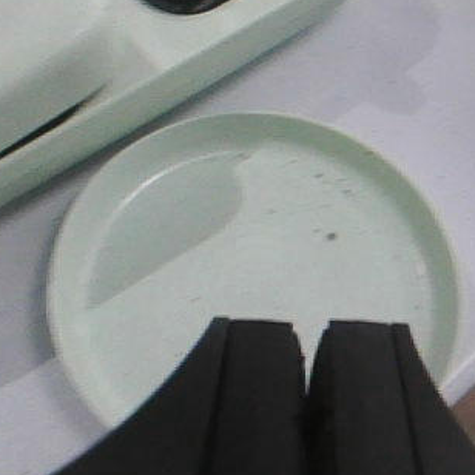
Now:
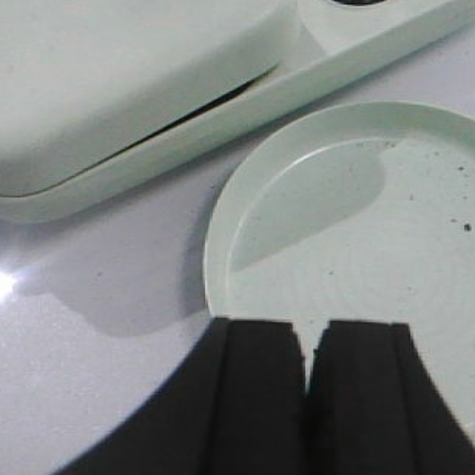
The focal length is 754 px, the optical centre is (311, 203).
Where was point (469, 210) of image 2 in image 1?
[332, 218]
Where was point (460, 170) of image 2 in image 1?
[318, 177]
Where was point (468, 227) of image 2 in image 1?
[332, 236]
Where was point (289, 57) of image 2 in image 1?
[117, 76]
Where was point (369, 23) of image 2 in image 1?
[202, 33]
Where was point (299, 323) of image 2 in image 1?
[161, 356]
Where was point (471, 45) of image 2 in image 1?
[316, 46]
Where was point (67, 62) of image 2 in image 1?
out of view
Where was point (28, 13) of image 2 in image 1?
out of view
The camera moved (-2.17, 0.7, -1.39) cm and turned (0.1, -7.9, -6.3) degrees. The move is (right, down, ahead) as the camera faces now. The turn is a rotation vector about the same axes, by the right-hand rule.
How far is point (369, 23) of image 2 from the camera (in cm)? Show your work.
Match in image 1: (202, 33)
Lens distortion: small
With the camera's turn undone = (202, 33) rotated by (-0.1, 7.9, 6.3) degrees = (326, 31)
Disparity in x = 326 − 369 = -43 px
Pixels from centre = 326 − 311 = 15 px
Depth = (focal length × move right − pixels from centre × move ahead) ÷ disparity = (754 × (-2.17) − 15 × (-1.39)) ÷ (-43) = (-1636.18 − (-20.85)) ÷ (-43) = -1615.33 ÷ (-43) = 37.6 cm
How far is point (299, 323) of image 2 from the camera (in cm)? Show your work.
Match in image 1: (161, 356)
Lens distortion: small
With the camera's turn undone = (161, 356) rotated by (-0.1, 7.9, 6.3) degrees = (251, 343)
Disparity in x = 251 − 299 = -48 px
Pixels from centre = 251 − 311 = -60 px
Depth = (focal length × move right − pixels from centre × move ahead) ÷ disparity = (754 × (-2.17) − (-60) × (-1.39)) ÷ (-48) = (-1636.18 − 83.4) ÷ (-48) = -1719.58 ÷ (-48) = 35.8 cm
